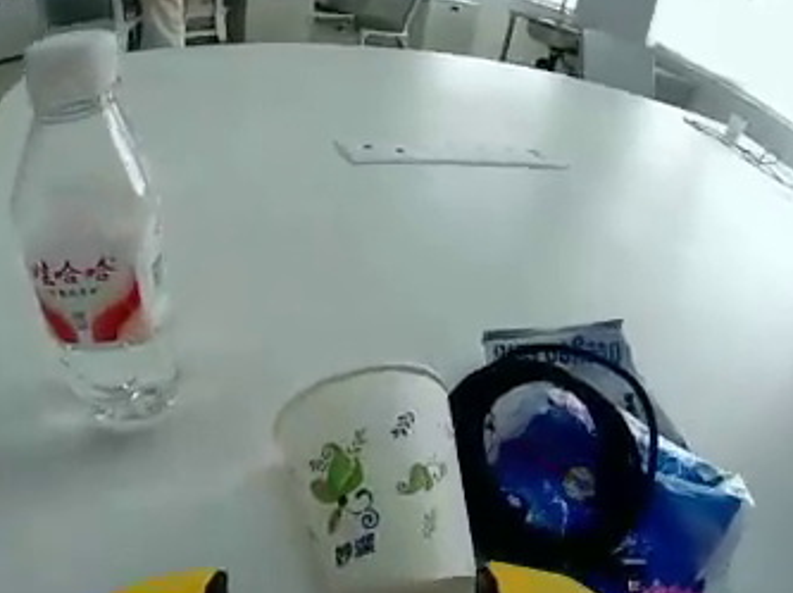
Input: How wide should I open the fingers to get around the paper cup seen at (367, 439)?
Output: 2 inches
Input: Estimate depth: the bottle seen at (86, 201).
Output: 6 inches
